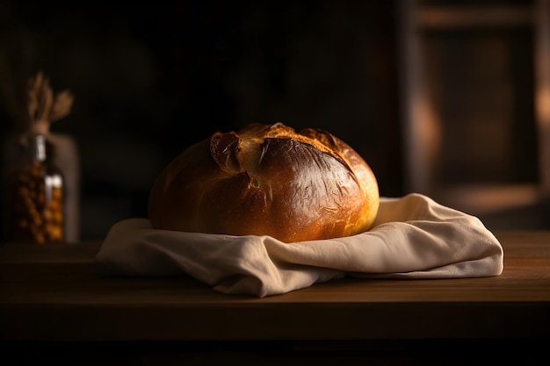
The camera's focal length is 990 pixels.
Query: Quick question, how long is the loaf of bread at <266, 186>?
Result: The span of the loaf of bread at <266, 186> along its longest direction is 8.8 inches.
Query: Edge to edge, how wide is the glass bottle at <35, 196>?
Result: The width across the glass bottle at <35, 196> works out to 3.2 inches.
Query: Sanity check: how long is the glass bottle at <35, 196> really?
Result: In real life, the glass bottle at <35, 196> is about 6.0 inches long.
